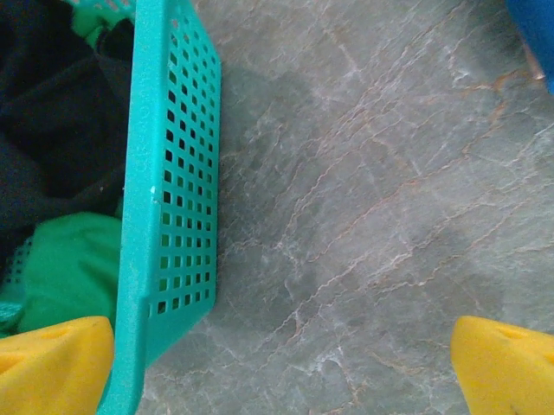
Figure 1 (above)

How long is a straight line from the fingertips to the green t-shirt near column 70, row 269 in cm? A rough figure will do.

16

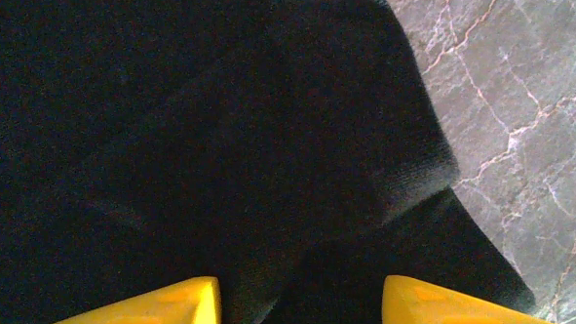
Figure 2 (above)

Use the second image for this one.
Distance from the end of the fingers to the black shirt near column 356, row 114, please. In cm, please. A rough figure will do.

5

